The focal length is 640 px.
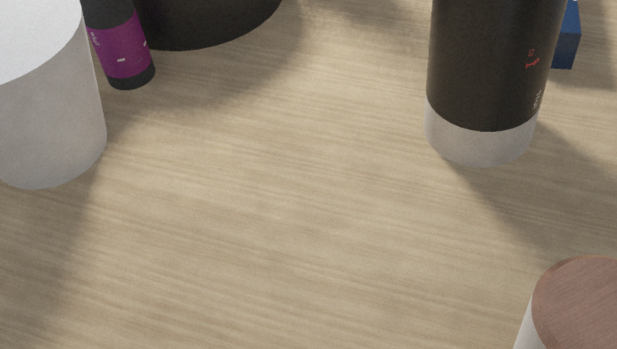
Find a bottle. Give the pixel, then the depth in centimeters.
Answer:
[114,30], 54.6 centimeters

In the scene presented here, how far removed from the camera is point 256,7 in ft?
2.056

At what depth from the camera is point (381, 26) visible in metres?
0.627

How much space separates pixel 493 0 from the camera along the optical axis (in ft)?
1.271

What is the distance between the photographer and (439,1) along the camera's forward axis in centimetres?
42.2

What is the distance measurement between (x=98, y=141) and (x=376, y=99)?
0.237 metres

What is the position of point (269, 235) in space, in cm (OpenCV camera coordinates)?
(-2.8, 4.5, 47.6)

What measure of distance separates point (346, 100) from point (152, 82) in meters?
0.184

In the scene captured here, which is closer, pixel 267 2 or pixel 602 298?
pixel 602 298

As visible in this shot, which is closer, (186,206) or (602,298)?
(602,298)

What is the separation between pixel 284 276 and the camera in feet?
1.482

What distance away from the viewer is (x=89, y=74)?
49.3cm

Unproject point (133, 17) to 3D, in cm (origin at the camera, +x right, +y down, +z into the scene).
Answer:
(-15.0, -13.5, 55.6)

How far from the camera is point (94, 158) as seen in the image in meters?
0.537

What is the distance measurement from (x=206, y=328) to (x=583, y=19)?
0.452 metres

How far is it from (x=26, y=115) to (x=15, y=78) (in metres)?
0.036

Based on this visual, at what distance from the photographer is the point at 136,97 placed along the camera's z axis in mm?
588
